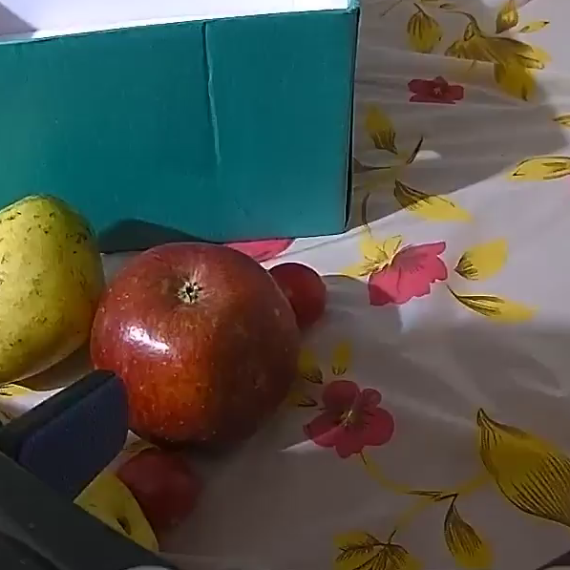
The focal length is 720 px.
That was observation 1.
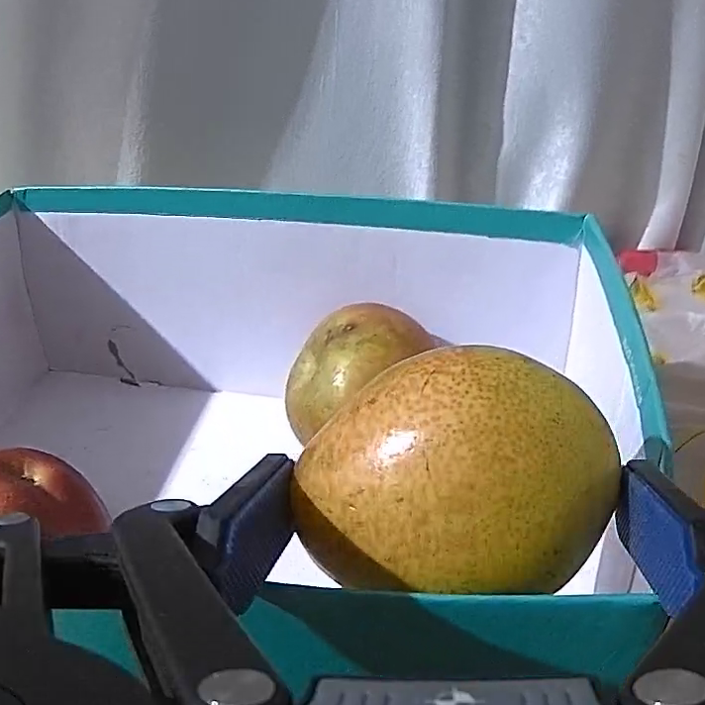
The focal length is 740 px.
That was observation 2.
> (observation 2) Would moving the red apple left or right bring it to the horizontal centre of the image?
right
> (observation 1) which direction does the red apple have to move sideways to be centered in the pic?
right
